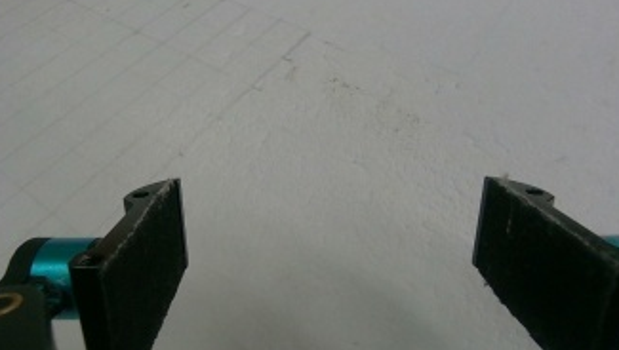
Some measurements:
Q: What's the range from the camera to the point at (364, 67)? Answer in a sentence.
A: Relative to the camera, the point at (364, 67) sits at a depth of 19.7cm.
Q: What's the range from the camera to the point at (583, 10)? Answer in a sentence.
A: Relative to the camera, the point at (583, 10) sits at a depth of 22.4cm.
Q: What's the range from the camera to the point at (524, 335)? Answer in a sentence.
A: Relative to the camera, the point at (524, 335) sits at a depth of 12.4cm.
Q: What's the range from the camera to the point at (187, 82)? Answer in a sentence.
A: Relative to the camera, the point at (187, 82) sits at a depth of 19.1cm.
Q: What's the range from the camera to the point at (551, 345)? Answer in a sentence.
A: Relative to the camera, the point at (551, 345) sits at a depth of 7.7cm.
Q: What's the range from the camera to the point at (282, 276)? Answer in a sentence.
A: Relative to the camera, the point at (282, 276) sits at a depth of 13.5cm.
